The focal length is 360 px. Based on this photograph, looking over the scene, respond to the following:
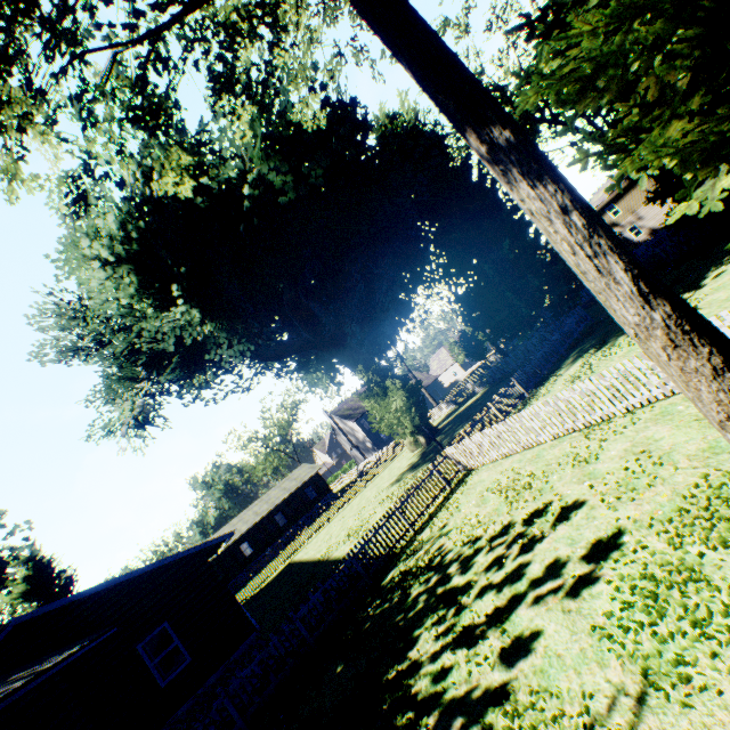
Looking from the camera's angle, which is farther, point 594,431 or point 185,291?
point 185,291

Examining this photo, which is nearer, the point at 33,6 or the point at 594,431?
the point at 33,6

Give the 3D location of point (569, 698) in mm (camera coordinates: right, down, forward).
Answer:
(2502, 4078, 4461)

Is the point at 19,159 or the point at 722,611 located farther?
the point at 19,159

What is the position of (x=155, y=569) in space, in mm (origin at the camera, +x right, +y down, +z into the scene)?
(-7764, 7595, 13539)

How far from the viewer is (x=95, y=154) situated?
7.05 meters

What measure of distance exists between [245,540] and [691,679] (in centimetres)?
4752

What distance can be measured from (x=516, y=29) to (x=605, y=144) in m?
3.74

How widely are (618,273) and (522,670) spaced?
5661mm

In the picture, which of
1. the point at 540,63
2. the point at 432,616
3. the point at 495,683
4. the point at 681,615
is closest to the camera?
the point at 681,615

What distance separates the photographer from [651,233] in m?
42.4

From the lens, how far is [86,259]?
21.3 metres

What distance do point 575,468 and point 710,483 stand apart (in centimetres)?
362

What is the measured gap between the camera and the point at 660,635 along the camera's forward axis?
4262mm

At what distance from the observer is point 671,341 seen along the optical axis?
14.2 feet

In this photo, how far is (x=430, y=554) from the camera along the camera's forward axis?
11.1 metres

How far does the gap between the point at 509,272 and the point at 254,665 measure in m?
30.2

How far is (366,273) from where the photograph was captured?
108ft

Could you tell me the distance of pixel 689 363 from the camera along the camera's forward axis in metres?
4.30

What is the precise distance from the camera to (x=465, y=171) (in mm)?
29969

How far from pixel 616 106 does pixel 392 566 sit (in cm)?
1484

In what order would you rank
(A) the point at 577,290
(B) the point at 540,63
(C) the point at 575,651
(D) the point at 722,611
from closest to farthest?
1. (D) the point at 722,611
2. (C) the point at 575,651
3. (B) the point at 540,63
4. (A) the point at 577,290

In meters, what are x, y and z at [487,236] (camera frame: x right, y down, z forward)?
(10.00, -10.47, 29.78)
